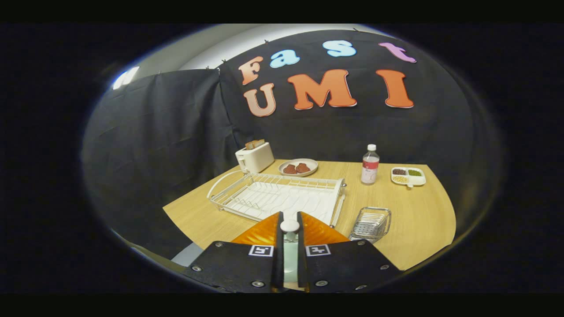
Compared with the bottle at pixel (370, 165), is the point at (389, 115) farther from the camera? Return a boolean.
true

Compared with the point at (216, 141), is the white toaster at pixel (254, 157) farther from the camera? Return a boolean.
false

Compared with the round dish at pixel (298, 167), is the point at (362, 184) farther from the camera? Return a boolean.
false

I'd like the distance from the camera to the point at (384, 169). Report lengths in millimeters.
That's 539 mm.

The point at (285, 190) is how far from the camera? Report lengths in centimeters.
It's roughly 54.7 cm from the lens.

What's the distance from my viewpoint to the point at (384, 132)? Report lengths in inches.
Roughly 21.6 in from the viewpoint.

